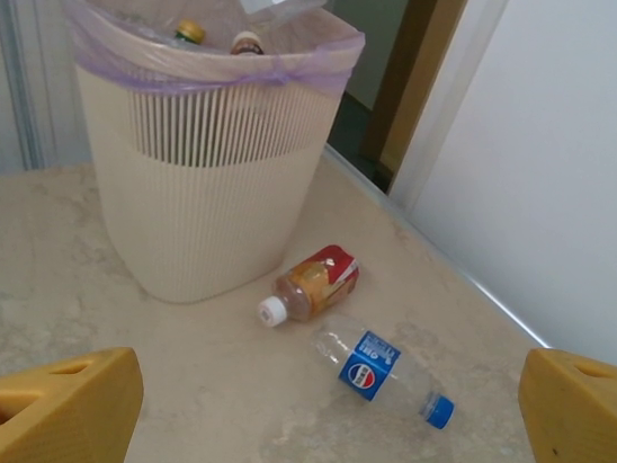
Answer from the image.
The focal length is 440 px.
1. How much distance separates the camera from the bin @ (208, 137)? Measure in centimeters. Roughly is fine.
36 cm.
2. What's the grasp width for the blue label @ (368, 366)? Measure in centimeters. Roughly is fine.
4 cm.
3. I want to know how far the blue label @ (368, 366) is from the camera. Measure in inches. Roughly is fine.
17 in.
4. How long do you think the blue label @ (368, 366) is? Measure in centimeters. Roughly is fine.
6 cm.
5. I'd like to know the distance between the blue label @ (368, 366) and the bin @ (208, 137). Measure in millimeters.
267 mm.
